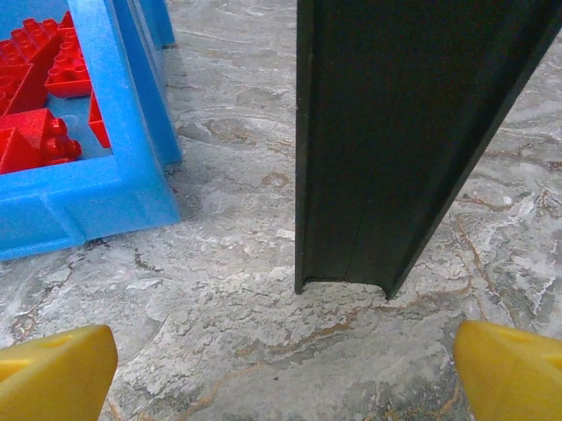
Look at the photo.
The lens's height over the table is 146 mm.
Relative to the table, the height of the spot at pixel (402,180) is 75 mm.
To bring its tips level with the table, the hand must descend 50 mm.
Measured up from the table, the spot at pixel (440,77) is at 106 mm.
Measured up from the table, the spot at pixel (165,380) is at 0 mm.
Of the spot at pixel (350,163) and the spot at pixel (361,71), the spot at pixel (350,163) is lower.
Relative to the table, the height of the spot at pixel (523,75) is 108 mm.
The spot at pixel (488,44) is 113 mm above the table.
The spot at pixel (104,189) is 52 mm above the table.
